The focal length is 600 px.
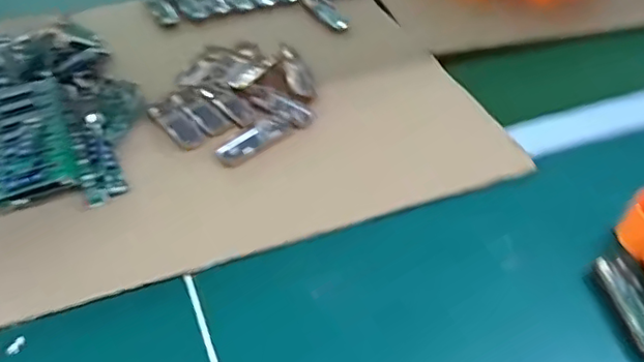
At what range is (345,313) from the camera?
47.8 centimetres

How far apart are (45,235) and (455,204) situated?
13.89 inches

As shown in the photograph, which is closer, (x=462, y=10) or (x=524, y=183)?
(x=524, y=183)

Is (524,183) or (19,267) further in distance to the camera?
(524,183)

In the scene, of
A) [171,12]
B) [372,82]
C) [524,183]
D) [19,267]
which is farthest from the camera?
[171,12]

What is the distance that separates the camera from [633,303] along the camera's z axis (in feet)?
1.622

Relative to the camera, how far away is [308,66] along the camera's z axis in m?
0.663

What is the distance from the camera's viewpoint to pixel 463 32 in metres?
0.747

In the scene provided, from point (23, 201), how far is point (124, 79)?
18.7 cm

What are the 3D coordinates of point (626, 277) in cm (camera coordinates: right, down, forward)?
(23.9, 7.5, 51.0)

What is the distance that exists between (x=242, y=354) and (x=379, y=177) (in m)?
0.236

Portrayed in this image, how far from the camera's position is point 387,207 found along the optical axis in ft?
1.990

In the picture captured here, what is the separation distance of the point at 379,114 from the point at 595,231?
22.2 cm

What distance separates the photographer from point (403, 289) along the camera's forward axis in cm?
48.5

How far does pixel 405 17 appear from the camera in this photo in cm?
77.0

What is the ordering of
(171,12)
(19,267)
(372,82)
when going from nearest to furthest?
(19,267)
(372,82)
(171,12)

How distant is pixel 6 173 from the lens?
0.500 metres

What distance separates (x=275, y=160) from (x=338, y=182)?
65mm

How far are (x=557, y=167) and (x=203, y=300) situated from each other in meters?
0.351

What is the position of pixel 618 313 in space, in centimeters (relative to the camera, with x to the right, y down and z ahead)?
(22.2, 9.9, 48.9)

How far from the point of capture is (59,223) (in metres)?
0.513

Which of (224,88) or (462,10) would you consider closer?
(224,88)

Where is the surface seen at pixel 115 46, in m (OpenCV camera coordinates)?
(-0.241, -0.158, 0.676)
